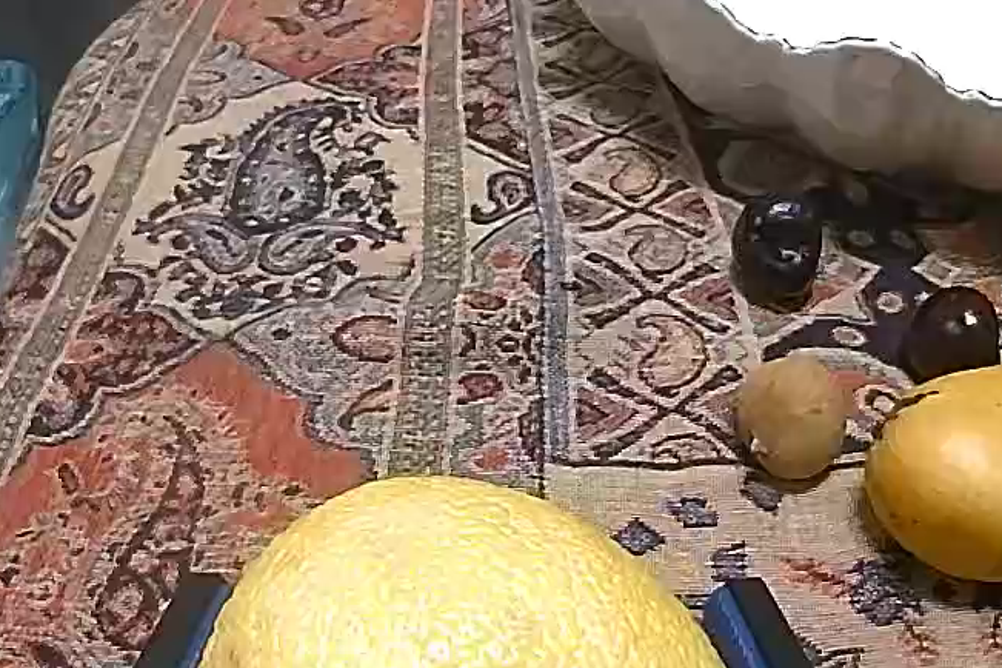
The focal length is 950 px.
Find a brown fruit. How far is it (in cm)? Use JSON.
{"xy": [794, 407], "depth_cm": 19.3}
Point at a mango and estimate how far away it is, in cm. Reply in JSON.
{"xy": [1001, 476], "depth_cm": 16.1}
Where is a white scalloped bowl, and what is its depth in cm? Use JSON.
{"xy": [871, 3], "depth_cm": 38.3}
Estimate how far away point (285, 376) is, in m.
0.225
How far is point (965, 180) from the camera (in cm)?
26.3
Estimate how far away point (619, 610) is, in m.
0.087
